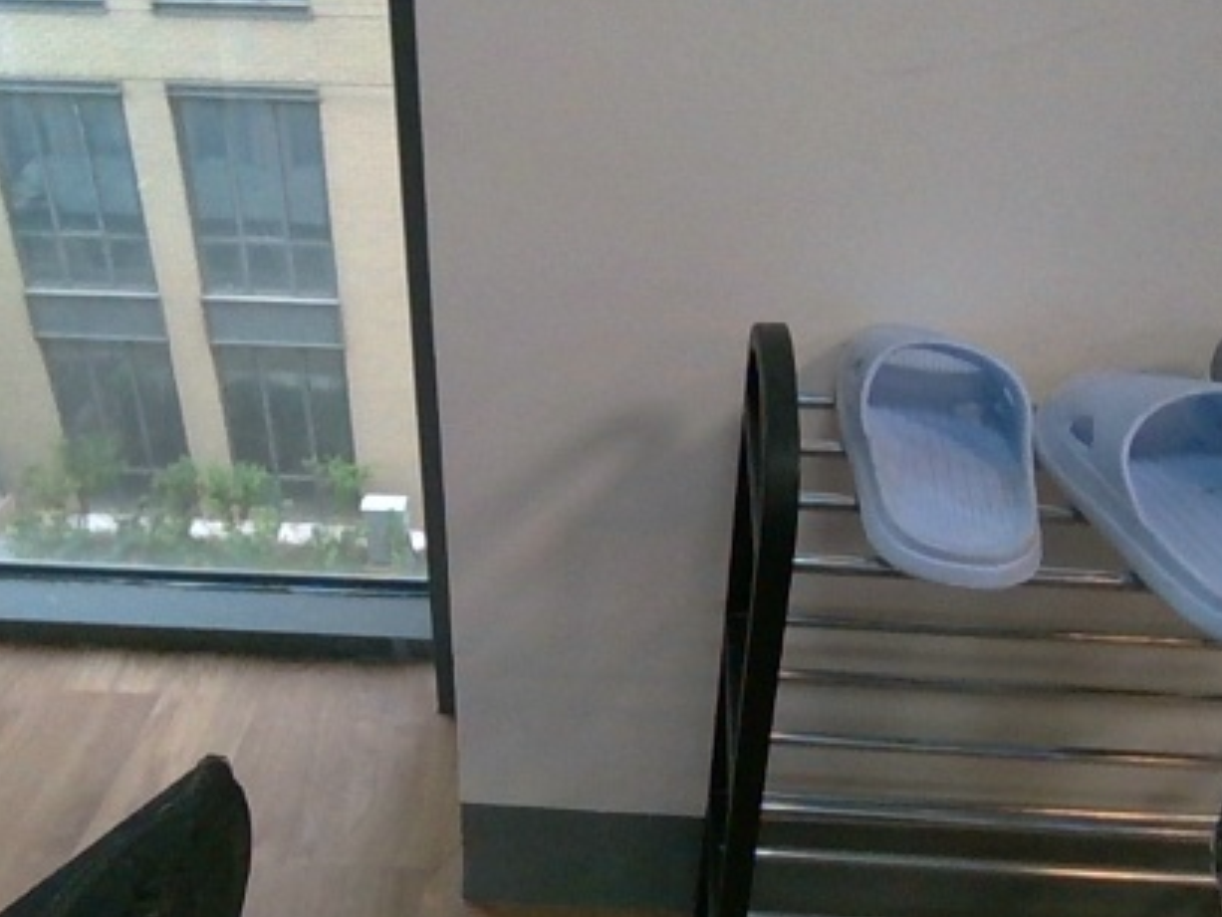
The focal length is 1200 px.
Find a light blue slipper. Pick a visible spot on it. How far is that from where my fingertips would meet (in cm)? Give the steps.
Where the fingertips would meet: pixel (719, 802), depth ≈ 10.2 cm
Light blue slipper: pixel (936, 416), depth ≈ 60.4 cm
Forward = object depth - fingertip depth = 60.4 - 10.2 = 50.2 cm
Right of the fingertips ≈ 15.4 cm
Down from the fingertips ≈ -8.9 cm
Distance = √(forward² + right² + down²) = √(50.2² + 15.4² + (-8.9)²) = 53.3 cm
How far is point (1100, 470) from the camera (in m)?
0.55
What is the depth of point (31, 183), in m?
1.18
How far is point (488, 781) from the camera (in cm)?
85.0
